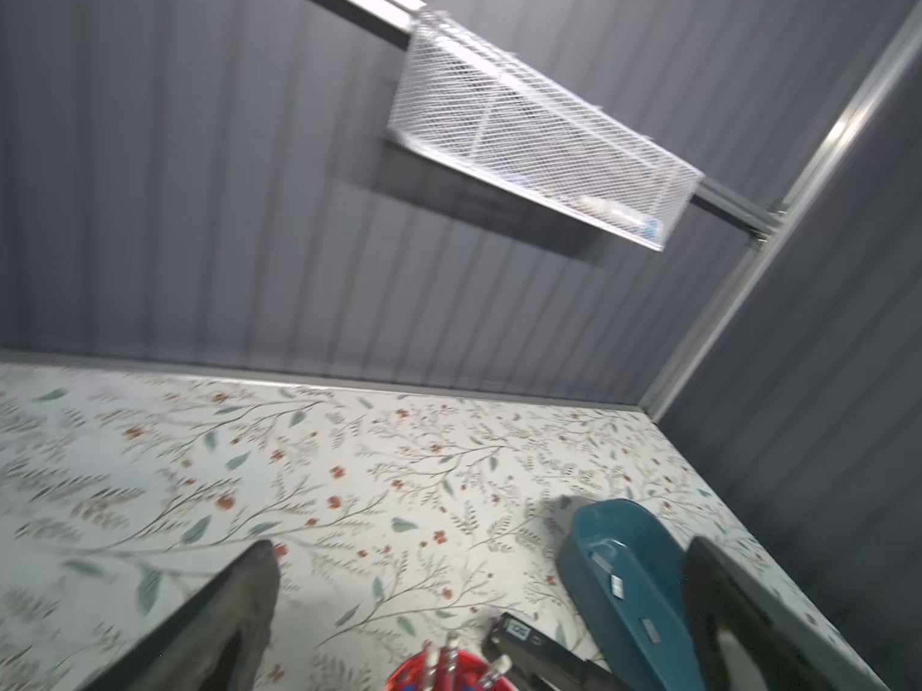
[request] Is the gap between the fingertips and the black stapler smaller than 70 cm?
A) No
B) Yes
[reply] B) Yes
